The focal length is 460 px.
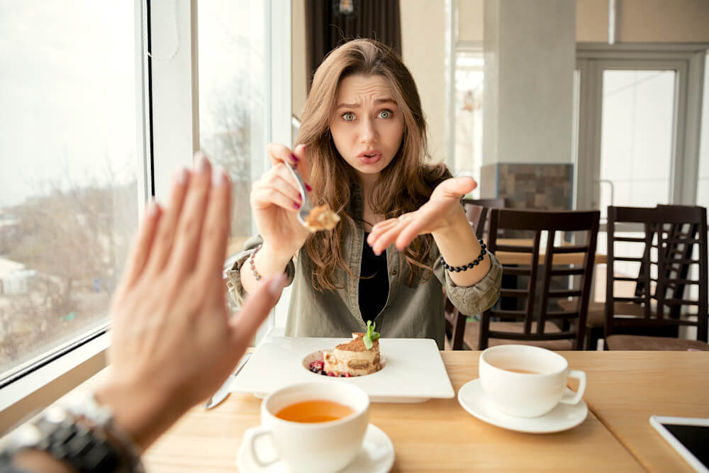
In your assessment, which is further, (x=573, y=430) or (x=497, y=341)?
(x=497, y=341)

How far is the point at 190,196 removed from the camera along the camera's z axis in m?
0.39

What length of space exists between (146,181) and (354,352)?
0.90 meters

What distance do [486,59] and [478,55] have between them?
320 millimetres

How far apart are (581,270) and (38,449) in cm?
186

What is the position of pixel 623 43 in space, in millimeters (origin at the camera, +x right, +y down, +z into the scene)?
(2655, -1903, 4504)

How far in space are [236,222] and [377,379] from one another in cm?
173

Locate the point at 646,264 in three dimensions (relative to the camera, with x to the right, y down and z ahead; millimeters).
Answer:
(1421, 134, 2219)

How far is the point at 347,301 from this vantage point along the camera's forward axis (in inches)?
54.6

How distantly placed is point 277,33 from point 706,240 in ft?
8.86

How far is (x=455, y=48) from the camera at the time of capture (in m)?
4.62

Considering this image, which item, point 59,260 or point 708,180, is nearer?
point 59,260

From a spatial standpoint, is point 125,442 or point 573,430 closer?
point 125,442

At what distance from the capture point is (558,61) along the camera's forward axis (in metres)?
4.00

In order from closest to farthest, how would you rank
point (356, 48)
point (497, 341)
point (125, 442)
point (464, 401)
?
point (125, 442)
point (464, 401)
point (356, 48)
point (497, 341)

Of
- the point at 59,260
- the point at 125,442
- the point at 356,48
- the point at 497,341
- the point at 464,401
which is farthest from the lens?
the point at 497,341

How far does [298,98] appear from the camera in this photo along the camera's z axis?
338 cm

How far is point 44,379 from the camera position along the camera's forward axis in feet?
2.73

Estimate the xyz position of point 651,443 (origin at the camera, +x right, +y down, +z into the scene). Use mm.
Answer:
(405, 283, 623)

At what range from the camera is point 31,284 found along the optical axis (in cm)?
90

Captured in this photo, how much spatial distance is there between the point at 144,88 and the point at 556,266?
335 cm

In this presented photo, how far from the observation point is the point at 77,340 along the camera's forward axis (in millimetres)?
1053

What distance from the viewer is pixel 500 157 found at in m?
4.11
